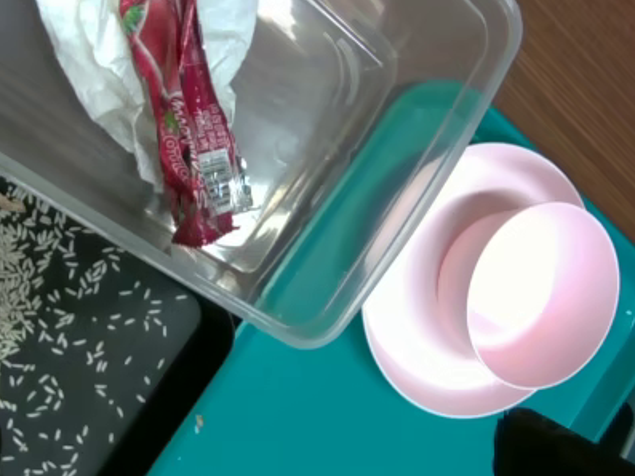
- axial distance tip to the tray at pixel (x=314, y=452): 18.0 centimetres
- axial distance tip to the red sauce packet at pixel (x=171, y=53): 18.9 centimetres
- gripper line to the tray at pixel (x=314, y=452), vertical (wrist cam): down by 20.7 centimetres
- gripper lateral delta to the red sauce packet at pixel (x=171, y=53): left by 3.7 centimetres
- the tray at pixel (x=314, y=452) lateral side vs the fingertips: right
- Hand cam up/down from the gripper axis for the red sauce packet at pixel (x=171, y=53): up
